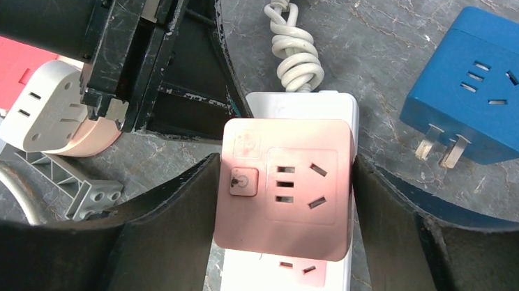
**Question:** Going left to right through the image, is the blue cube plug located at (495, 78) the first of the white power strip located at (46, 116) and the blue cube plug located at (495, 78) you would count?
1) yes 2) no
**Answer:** 2

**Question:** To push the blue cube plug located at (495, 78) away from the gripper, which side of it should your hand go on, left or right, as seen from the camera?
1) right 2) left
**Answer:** 2

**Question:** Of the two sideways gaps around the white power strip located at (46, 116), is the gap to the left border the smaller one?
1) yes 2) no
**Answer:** 1

